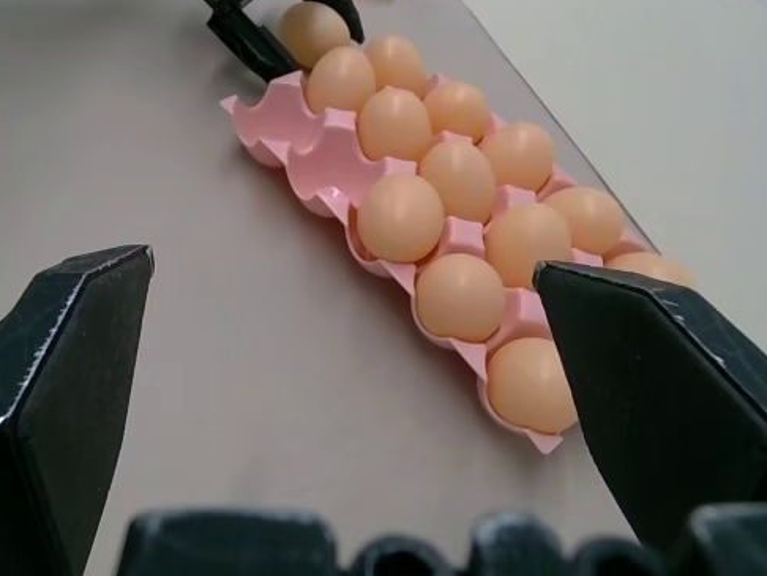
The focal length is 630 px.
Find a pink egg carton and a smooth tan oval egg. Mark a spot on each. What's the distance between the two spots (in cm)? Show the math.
Pink egg carton: at (318, 149), depth ≈ 32.4 cm
Smooth tan oval egg: at (527, 384), depth ≈ 24.2 cm
Offset across the image ≈ 13.0 cm
Depth offset = 32.4 - 24.2 = 8.2 cm
Distance = √(offset across the image² + depth offset²) = √(13.0² + 8.2²) = 15.4 cm
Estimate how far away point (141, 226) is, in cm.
29.6
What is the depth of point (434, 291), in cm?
26.2
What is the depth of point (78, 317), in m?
0.070
